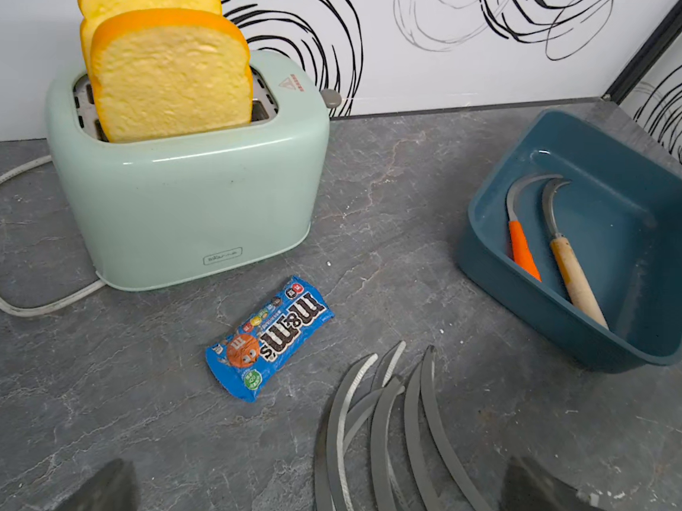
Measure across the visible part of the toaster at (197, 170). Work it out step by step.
Actual size ≈ 20.6 cm
Edge pixels: (60, 181), (322, 161)
Apparent size = √((322 − 60)² + (181 − 161)²) = 263 px
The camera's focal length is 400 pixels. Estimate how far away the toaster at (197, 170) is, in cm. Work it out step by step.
Distance from the camera = focal length × actual size / apparent size = 400 × 20.6 / 263 = 31.3 cm
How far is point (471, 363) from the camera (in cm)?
41.9
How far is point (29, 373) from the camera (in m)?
0.336
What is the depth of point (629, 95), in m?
0.834
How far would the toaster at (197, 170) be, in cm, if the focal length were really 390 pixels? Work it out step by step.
Distance from the camera = focal length × actual size / apparent size = 390 × 20.6 / 263 = 30.5 cm
